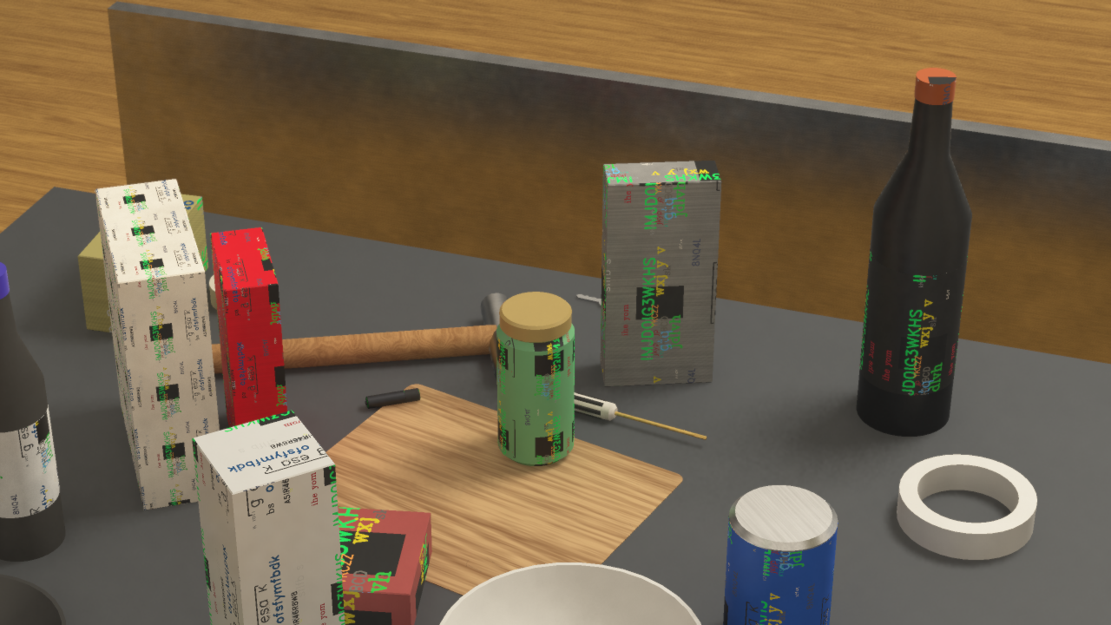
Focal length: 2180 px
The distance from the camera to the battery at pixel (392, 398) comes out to 1.79 m.
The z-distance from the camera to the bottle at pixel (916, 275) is 1.68 m.
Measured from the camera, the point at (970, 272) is 2.03 m away.
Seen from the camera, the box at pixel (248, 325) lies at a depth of 1.64 m.
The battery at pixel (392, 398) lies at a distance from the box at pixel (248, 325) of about 0.19 m.
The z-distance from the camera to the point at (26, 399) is 1.55 m.
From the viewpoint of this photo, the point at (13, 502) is 1.59 m away.
